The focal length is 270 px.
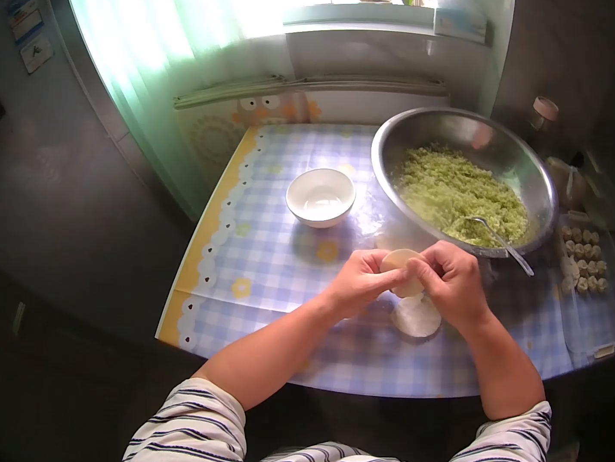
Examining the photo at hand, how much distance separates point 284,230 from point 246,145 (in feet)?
0.939

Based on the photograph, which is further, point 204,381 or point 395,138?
point 395,138

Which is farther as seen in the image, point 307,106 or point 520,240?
point 307,106

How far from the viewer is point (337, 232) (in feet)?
1.463

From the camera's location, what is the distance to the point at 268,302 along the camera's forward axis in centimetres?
39.2

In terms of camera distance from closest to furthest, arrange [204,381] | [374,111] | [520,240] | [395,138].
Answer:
[204,381] < [520,240] < [395,138] < [374,111]

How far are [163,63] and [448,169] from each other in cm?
83.1

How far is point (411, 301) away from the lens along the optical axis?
358 millimetres

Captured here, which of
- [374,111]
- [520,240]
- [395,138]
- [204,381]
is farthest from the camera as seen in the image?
[374,111]

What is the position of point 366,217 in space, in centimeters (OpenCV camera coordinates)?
(9.5, -2.2, 41.7)

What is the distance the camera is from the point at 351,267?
32.0 centimetres

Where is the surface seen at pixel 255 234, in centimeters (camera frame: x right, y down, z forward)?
(-9.2, 0.7, 46.7)

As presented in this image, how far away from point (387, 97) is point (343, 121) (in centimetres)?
12.8

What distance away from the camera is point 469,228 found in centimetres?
40.6

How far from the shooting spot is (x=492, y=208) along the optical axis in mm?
400

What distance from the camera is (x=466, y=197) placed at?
1.376 ft

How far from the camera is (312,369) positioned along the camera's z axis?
330 mm

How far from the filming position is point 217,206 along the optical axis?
1.696 feet

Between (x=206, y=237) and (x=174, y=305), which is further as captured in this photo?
(x=206, y=237)

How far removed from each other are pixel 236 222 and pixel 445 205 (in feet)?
1.264

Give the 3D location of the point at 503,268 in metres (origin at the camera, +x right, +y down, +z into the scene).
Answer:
(0.329, 0.068, 0.353)

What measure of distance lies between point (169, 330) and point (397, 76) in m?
0.714

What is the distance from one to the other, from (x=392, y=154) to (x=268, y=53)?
1.364 ft
